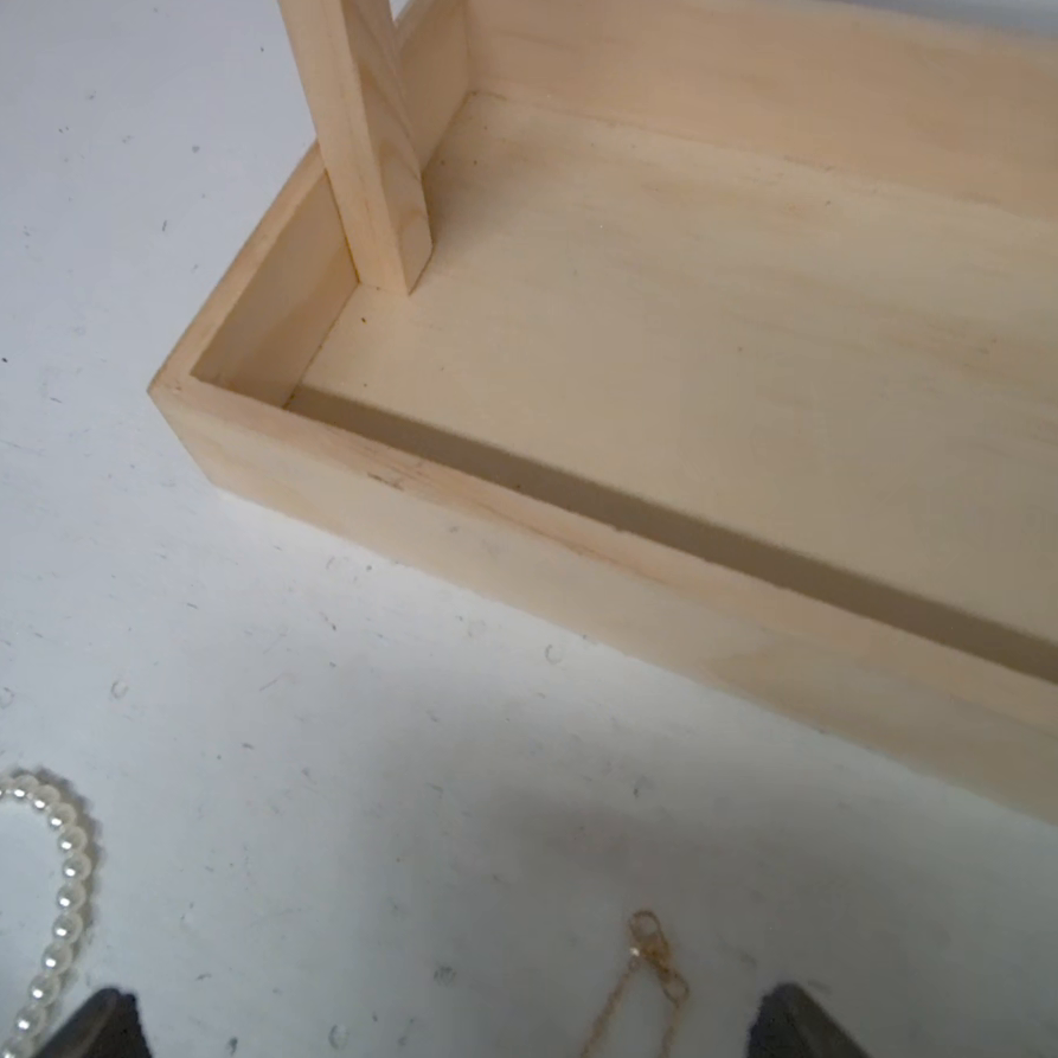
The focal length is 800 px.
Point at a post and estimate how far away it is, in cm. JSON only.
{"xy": [377, 133], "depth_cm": 17.5}
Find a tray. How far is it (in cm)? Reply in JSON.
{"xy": [1017, 395], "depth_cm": 18.2}
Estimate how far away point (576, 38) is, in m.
0.219
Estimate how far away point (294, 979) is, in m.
0.152
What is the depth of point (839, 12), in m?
0.192
